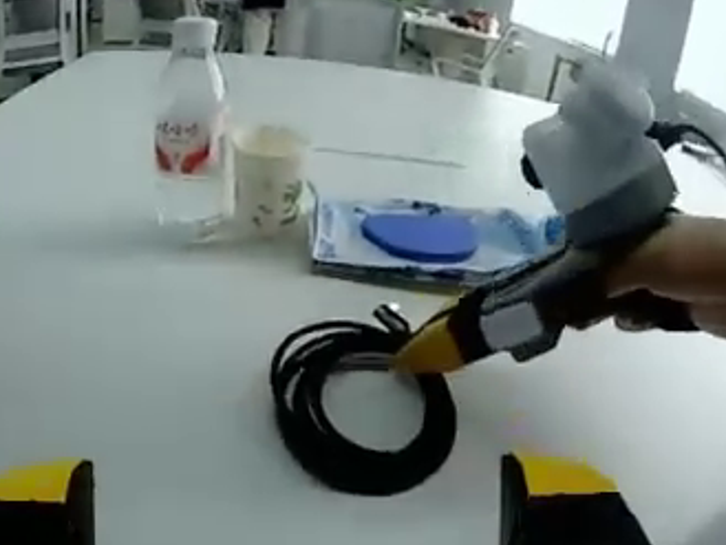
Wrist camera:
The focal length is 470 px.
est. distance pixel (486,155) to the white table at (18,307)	62.3 centimeters
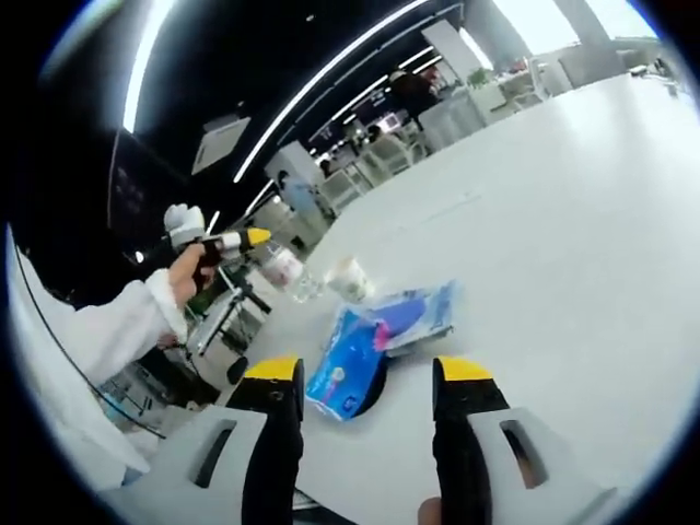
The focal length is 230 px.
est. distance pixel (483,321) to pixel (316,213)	384.8 centimeters
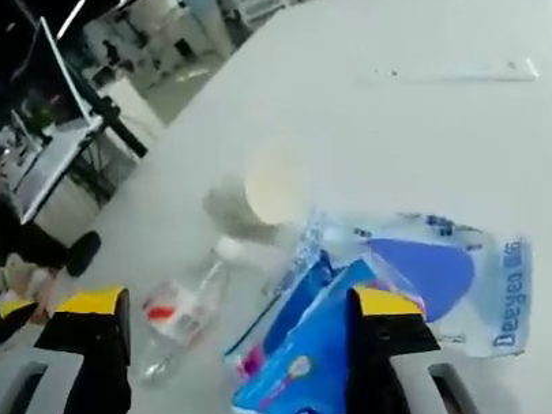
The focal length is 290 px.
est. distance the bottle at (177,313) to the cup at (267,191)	15.1 centimeters
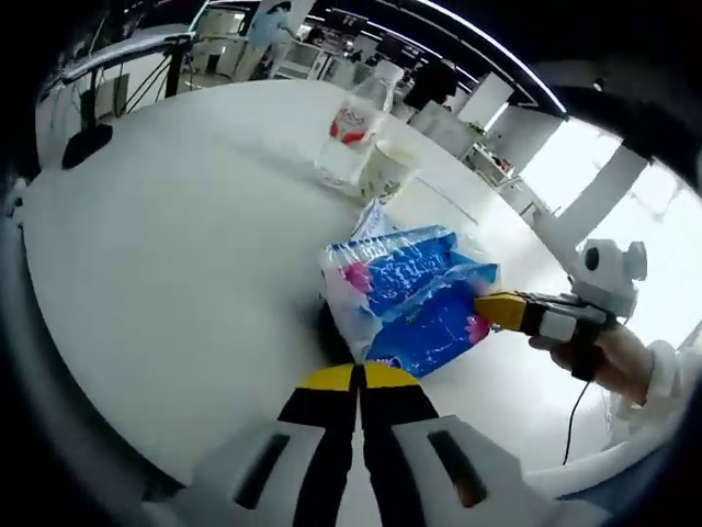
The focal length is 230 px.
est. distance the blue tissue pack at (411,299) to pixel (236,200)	19.4 centimeters
